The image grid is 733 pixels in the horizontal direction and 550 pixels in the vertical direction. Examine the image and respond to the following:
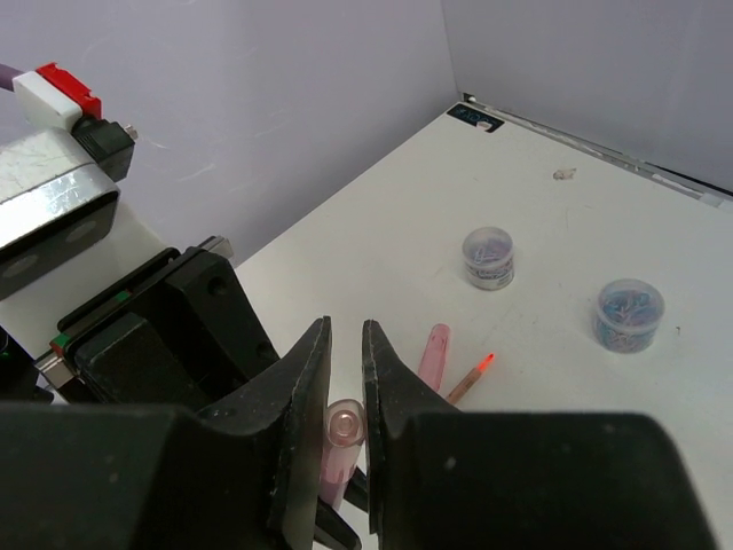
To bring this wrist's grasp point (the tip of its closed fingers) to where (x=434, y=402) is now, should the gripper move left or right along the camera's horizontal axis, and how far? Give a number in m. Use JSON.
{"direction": "right", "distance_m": 0.019}

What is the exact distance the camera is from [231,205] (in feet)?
2.33

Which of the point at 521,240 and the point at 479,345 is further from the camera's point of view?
the point at 521,240

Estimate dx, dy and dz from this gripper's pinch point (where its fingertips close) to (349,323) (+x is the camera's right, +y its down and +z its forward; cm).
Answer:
(-1.6, 3.8, 44.0)

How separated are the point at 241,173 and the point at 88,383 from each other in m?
0.59

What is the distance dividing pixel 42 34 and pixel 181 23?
0.14 meters

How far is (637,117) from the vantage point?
58.8 cm

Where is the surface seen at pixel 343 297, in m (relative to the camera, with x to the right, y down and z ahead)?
(-0.033, 0.021, 0.619)

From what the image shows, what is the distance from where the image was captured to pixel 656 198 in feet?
1.83

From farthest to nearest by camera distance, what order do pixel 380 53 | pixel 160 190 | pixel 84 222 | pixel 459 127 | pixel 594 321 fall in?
1. pixel 459 127
2. pixel 380 53
3. pixel 160 190
4. pixel 594 321
5. pixel 84 222

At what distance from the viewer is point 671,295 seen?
19.01 inches

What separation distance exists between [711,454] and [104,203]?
493 mm

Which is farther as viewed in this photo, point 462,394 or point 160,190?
point 160,190

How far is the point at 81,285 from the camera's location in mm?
150

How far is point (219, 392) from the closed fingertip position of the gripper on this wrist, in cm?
6.7

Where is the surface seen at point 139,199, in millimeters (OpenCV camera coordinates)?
(-318, -114, 622)

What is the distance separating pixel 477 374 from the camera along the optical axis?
49.4 cm

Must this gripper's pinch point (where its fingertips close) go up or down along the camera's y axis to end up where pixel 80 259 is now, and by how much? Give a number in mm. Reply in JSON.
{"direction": "up", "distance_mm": 24}

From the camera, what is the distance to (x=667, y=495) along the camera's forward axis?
0.03m

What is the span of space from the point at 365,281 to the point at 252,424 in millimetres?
558

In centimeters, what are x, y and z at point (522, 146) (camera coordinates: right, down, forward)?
(23.9, -20.8, 68.5)

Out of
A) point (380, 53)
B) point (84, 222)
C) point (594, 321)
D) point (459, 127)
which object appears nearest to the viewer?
point (84, 222)

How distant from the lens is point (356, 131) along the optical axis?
2.516 feet

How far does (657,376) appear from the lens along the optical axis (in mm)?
439

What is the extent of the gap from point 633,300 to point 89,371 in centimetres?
46.6

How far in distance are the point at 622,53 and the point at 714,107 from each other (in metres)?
0.12

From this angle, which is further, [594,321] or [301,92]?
[301,92]
